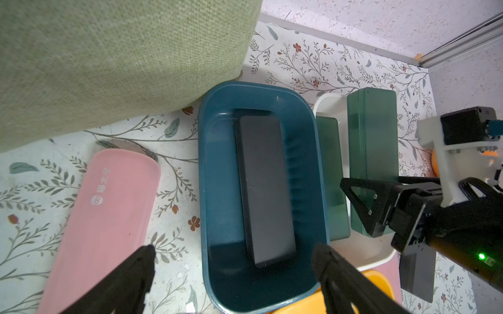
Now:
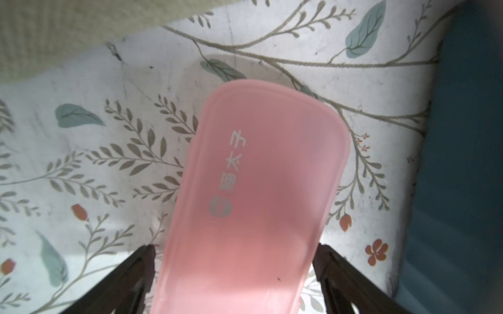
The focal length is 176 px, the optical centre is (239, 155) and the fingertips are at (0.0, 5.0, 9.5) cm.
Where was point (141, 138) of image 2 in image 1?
[59, 176]
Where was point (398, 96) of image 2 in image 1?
[191, 151]
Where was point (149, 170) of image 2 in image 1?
[62, 192]
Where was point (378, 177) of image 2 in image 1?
[188, 185]
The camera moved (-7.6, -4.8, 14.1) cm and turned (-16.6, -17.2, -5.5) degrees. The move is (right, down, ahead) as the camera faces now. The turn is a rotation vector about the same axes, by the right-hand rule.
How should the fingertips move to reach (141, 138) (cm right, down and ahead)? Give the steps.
Same point in image 1: (59, 176)
Lens distortion: small, but non-square pixels can throw off triangulation
Depth by eye: about 8.9 cm
Right of the camera = (x - centre x) * depth / focal length = (141 - 239) * 8.9 / 176 = -5.0 cm
Down from the camera = (y - centre y) * depth / focal length = (138 - 155) * 8.9 / 176 = -0.9 cm
From the fingertips = (right, down, depth) - fingertips = (-5.0, -0.9, 8.9) - (0.0, 5.0, 9.5) = (-5.0, -5.9, -0.6) cm
Between the fingers? no
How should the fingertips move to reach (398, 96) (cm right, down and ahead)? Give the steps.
Same point in image 1: (191, 151)
Lens distortion: small
With the camera's turn undone = (191, 151) rotated by (16.6, 17.2, 5.5) degrees = (247, 97)
Disparity in x = 247 - 398 = -151 px
Pixels from centre = 247 - 239 = 8 px
Depth = (focal length * move right - pixels from centre * move ahead) / disparity = (176 * (-7.6) - 8 * 14.1) / (-151) = (-1337.6 - 112.8) / (-151) = -1450.4 / (-151) = 9.6 cm
Right of the camera: about 8.8 cm
Down from the camera: about -3.0 cm
From the fingertips = (right, down, depth) - fingertips = (8.8, -3.0, 9.6) - (0.0, 5.0, 9.5) = (8.8, -8.0, 0.1) cm
Between the fingers? no
